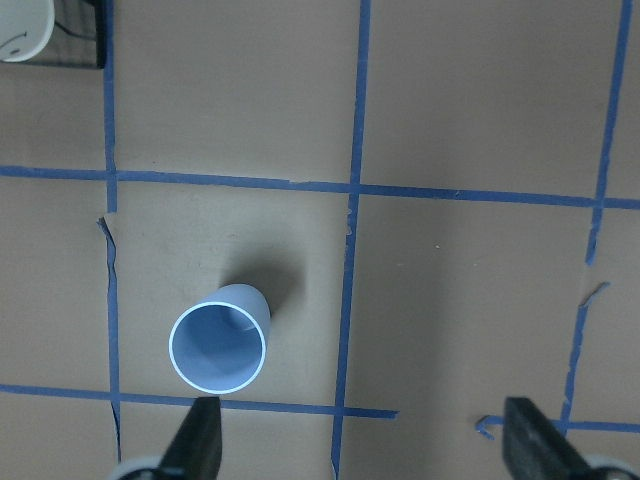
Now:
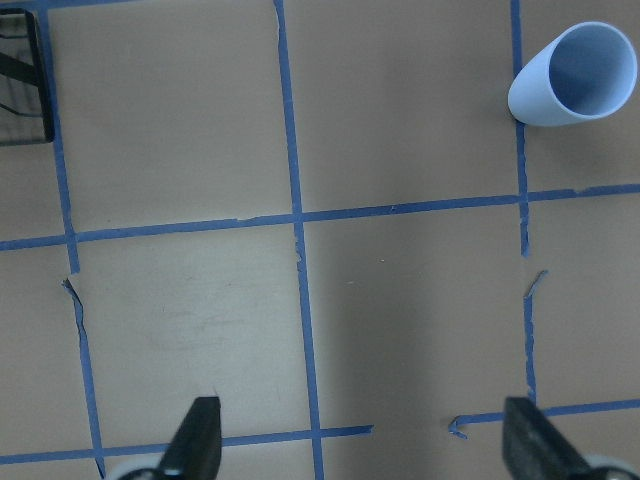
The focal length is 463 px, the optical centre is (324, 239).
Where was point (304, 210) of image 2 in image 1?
[362, 181]
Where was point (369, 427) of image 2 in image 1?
[394, 412]
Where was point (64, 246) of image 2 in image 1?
[103, 182]
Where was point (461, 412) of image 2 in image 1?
[490, 412]
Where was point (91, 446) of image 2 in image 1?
[108, 389]
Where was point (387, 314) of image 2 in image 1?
[431, 303]
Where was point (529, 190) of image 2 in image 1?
[607, 195]
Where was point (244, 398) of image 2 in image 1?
[270, 366]
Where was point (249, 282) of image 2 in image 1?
[293, 249]
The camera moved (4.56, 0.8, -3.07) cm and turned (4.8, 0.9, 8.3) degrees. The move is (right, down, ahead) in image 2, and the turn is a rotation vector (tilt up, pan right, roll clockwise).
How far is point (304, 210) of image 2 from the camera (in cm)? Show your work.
Same point in image 1: (362, 181)
Lens distortion: small
Without the rotation = (362, 181) rotated by (-4.8, -0.9, -8.3) degrees = (349, 216)
Disparity in x = 349 − 304 = 45 px
Pixels from centre = 349 − 324 = 25 px
Depth = (focal length × move right − pixels from centre × move ahead) / disparity = (463 × 4.56 − 25 × (-3.07)) / 45 = (2111.28 − (-76.75)) / 45 = 2188.03 / 45 = 48.6 cm
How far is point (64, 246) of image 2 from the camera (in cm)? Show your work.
Same point in image 1: (103, 182)
Lens distortion: small
Without the rotation = (103, 182) rotated by (-4.8, -0.9, -8.3) degrees = (92, 254)
Disparity in x = 92 − 64 = 28 px
Pixels from centre = 92 − 324 = -232 px
Depth = (focal length × move right − pixels from centre × move ahead) / disparity = (463 × 4.56 − (-232) × (-3.07)) / 28 = (2111.28 − 712.24) / 28 = 1399.04 / 28 = 50.0 cm
